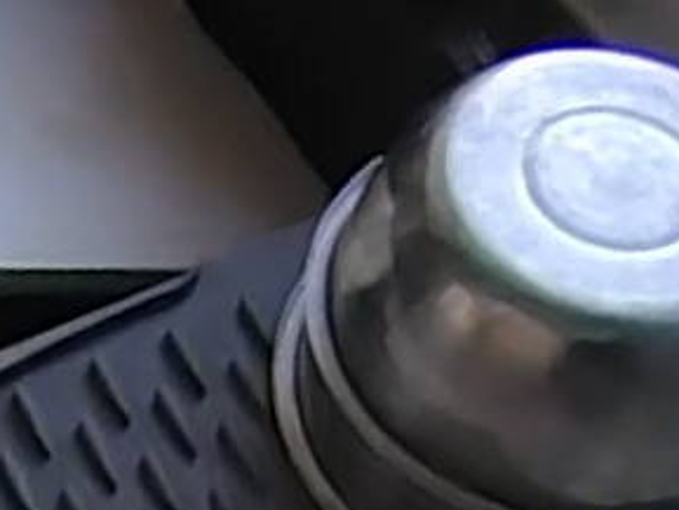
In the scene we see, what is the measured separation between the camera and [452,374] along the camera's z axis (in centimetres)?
67.3

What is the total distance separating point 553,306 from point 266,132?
0.516m

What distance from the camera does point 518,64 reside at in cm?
67.3

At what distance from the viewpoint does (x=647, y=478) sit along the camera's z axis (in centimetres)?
63.0

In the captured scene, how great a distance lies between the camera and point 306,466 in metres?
0.712

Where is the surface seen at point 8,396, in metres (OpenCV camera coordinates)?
(-0.144, 0.061, 0.740)

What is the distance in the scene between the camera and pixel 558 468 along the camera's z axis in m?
0.625

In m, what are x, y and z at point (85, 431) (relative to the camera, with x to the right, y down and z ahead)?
(-0.108, 0.075, 0.725)

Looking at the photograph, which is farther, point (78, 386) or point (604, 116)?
point (78, 386)

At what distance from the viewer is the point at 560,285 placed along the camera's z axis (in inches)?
23.99

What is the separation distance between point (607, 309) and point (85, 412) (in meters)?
0.244

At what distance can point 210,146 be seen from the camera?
41.09 inches

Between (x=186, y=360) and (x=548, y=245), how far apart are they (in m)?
0.195

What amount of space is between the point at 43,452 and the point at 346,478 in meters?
0.129

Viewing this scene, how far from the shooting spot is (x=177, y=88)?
108.0 cm

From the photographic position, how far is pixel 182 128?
1044mm

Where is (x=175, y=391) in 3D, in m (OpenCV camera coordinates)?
(-0.071, 0.059, 0.736)

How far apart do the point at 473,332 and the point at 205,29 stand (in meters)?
0.547

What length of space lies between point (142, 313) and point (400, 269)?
0.145 meters
